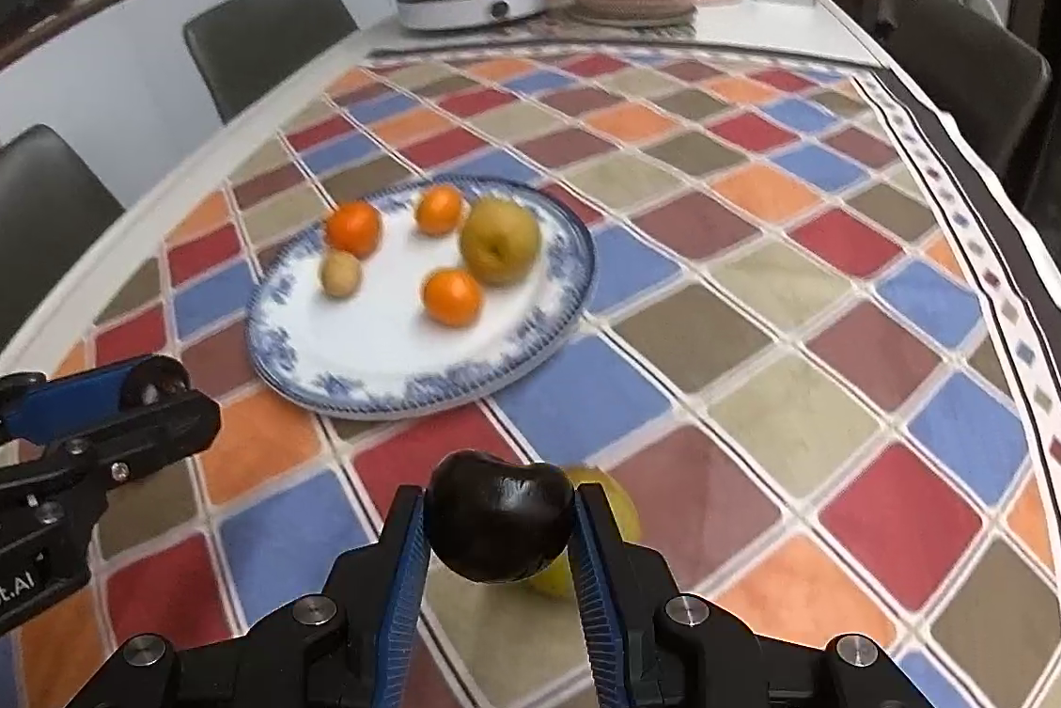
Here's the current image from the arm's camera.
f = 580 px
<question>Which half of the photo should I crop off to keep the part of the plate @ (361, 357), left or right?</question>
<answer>Right.</answer>
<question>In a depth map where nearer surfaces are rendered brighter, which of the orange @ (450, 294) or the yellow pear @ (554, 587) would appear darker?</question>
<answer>The orange.</answer>
